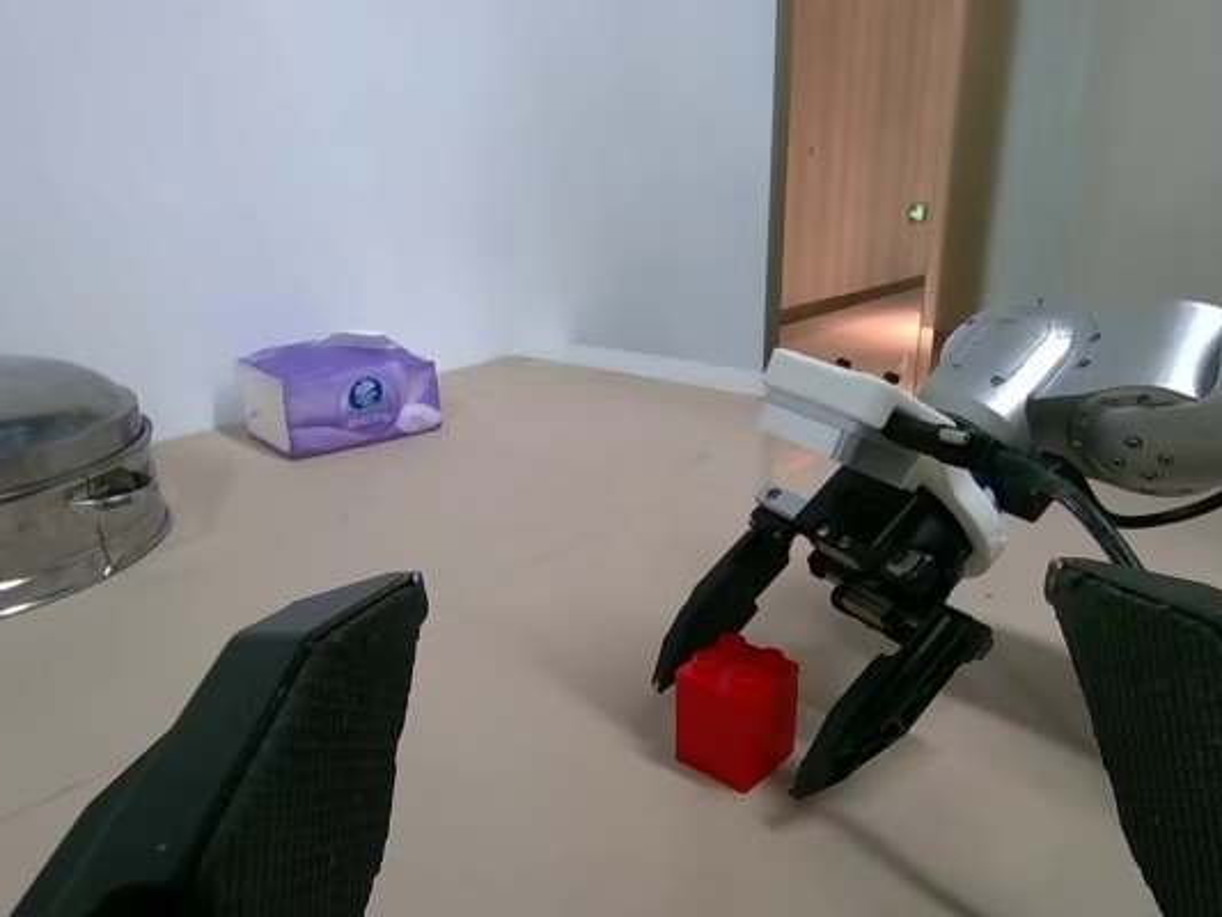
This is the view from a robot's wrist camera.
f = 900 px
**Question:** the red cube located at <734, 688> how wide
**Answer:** 39 millimeters.

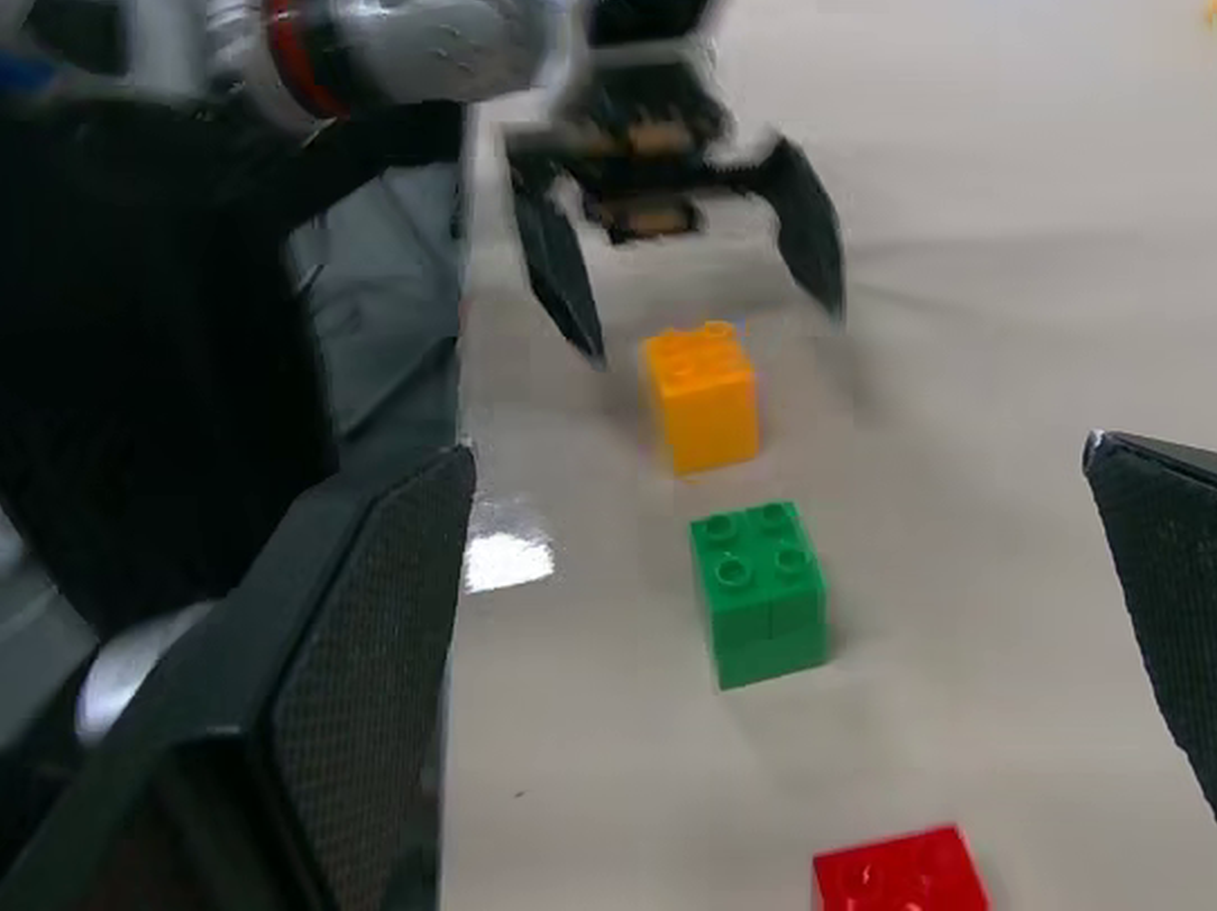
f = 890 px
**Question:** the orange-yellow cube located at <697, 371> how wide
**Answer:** 33 millimeters.

